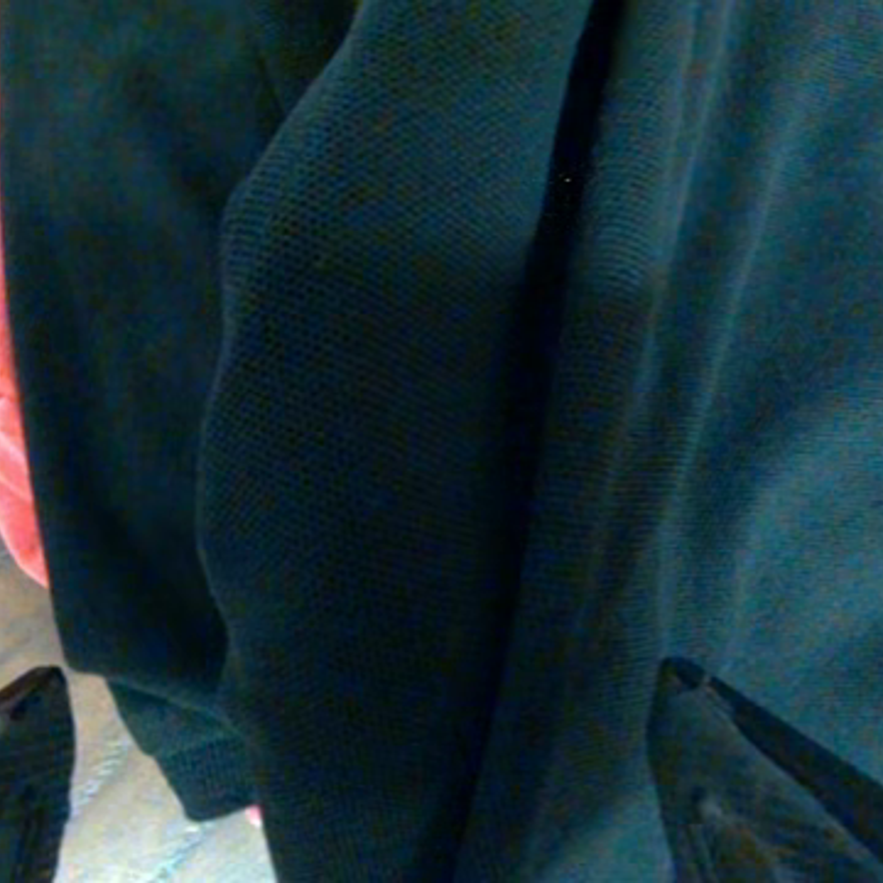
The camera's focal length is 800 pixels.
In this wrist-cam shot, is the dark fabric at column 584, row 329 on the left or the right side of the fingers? right
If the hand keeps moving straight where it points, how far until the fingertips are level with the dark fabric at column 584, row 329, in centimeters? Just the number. 1.7
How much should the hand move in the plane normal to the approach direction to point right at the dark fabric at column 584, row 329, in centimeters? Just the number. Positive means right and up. 2.7, 4.4
